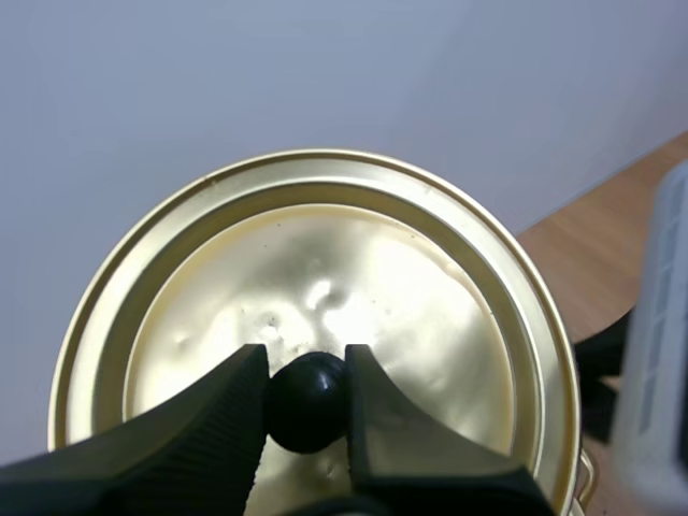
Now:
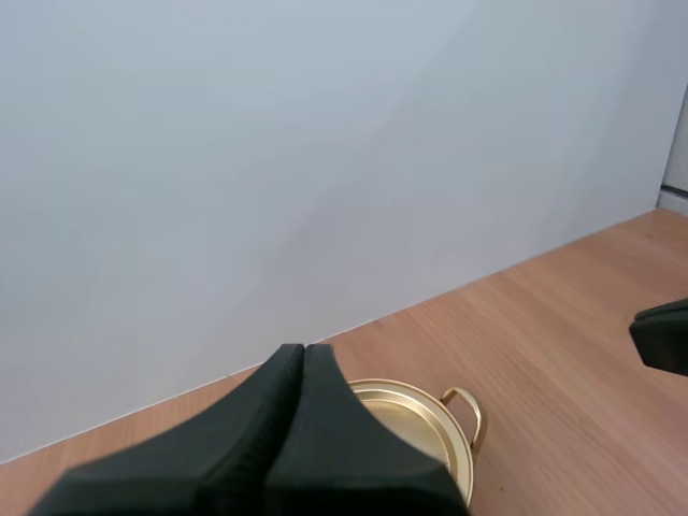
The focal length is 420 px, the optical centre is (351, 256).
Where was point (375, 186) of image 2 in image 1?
[415, 158]
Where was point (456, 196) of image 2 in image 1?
[508, 148]
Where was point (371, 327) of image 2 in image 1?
hidden
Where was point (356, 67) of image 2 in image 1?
[389, 0]
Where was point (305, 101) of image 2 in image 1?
[321, 66]
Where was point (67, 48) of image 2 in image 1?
out of view
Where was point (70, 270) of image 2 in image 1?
[43, 348]
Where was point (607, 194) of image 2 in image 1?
[672, 106]
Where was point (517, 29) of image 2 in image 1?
out of view
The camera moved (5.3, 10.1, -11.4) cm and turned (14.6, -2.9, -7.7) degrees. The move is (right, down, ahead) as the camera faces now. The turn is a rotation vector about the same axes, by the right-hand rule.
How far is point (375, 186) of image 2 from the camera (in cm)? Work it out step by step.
Same point in image 1: (415, 158)
Lens distortion: small
With the camera's turn undone = (415, 158) rotated by (-14.6, 2.9, 7.7) degrees = (441, 277)
Disparity in y = 277 - 186 = 91 px
Pixels from centre = 277 - 256 = 21 px
Depth = (focal length · move down - pixels from centre · move ahead) / disparity = (420 · 10.1 - 21 · (-11.4)) / 91 = (4242 - (-239.4)) / 91 = 4481.4 / 91 = 49.2 cm
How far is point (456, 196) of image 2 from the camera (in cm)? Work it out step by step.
Same point in image 1: (508, 148)
Lens distortion: small
With the camera's turn undone = (508, 148) rotated by (-14.6, 2.9, 7.7) degrees = (534, 279)
Disparity in y = 279 - 196 = 83 px
Pixels from centre = 279 - 256 = 23 px
Depth = (focal length · move down - pixels from centre · move ahead) / disparity = (420 · 10.1 - 23 · (-11.4)) / 83 = (4242 - (-262.2)) / 83 = 4504.2 / 83 = 54.3 cm
